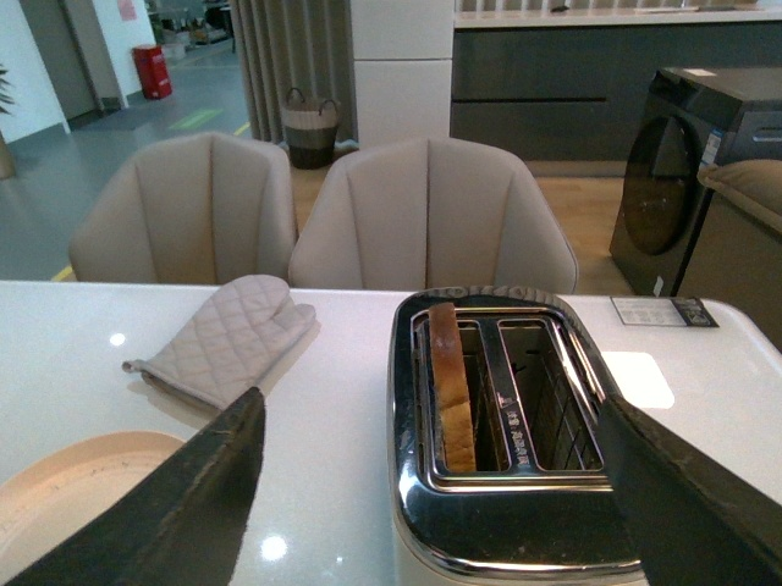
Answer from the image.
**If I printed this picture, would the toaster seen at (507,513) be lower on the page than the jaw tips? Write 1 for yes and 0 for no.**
1

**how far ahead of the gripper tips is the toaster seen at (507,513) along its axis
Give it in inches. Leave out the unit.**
3

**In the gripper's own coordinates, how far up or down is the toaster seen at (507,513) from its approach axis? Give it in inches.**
down 6

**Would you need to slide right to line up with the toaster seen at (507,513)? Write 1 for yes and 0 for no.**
1

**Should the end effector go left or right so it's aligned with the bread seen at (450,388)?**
right

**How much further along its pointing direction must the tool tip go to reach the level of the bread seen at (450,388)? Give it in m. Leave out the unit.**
0.16

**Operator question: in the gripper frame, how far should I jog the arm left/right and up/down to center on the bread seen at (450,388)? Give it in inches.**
right 1, then down 5

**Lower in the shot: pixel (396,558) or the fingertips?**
pixel (396,558)

